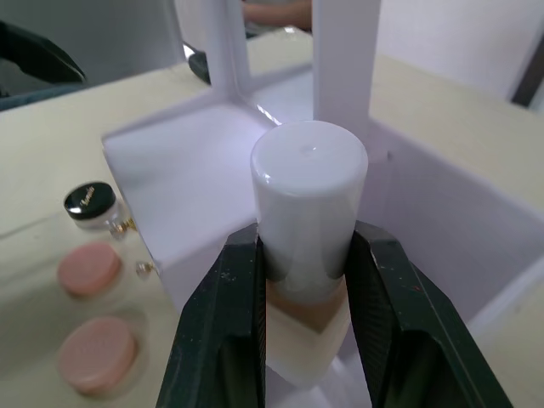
Prompt: Need depth of the spot near (307, 230) from the camera. Report lengths in m. Digits only.
Response: 0.074

Prompt: Where along the depth axis is the point at (296, 266), counting from the camera (m)? Digits only.
Response: 0.081

Prompt: In terms of distance from the camera, does the point at (308, 372) exceed the point at (8, 280)? (Y/N)
Response: N.

Prompt: At what distance from the camera does the point at (97, 316) appear (m)? Digits only.
Response: 0.292

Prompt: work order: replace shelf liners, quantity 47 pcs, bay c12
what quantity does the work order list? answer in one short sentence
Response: the work order lists 47 pcs.

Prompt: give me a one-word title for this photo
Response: grasping

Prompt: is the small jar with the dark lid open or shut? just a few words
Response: it's shut

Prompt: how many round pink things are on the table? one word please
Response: two

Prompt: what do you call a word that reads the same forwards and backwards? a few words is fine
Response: a palindrome

